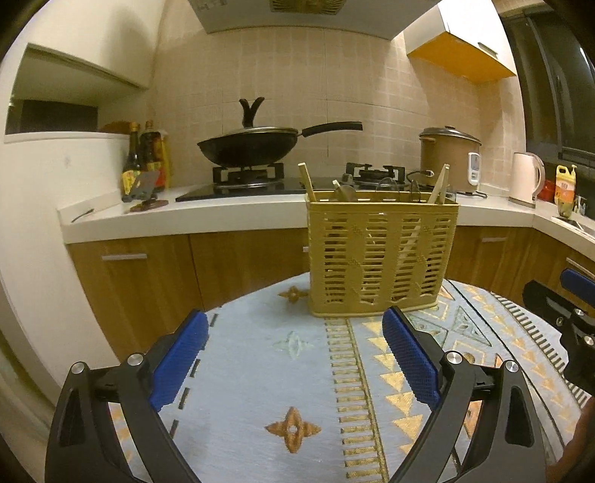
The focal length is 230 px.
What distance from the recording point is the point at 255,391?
18.0 cm

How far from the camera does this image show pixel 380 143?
0.956m

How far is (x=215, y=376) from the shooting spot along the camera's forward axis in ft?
0.638

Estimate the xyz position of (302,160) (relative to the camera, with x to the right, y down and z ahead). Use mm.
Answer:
(24, -346, 955)

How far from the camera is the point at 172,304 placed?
1.564ft

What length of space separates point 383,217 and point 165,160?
954 millimetres

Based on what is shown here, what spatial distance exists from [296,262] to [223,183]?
367 millimetres

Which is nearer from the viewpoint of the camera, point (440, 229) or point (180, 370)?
point (180, 370)

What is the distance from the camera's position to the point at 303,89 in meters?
0.848

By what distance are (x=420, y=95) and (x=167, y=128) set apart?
121.4 centimetres

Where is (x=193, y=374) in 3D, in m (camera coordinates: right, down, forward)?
(-0.106, 0.136, 0.193)

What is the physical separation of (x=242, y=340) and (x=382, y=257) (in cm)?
18.5

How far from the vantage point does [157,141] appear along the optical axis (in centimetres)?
72.2

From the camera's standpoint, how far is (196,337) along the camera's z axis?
95mm

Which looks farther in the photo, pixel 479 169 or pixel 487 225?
pixel 479 169

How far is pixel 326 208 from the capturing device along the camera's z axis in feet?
0.759

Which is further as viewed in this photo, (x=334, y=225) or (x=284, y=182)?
(x=284, y=182)
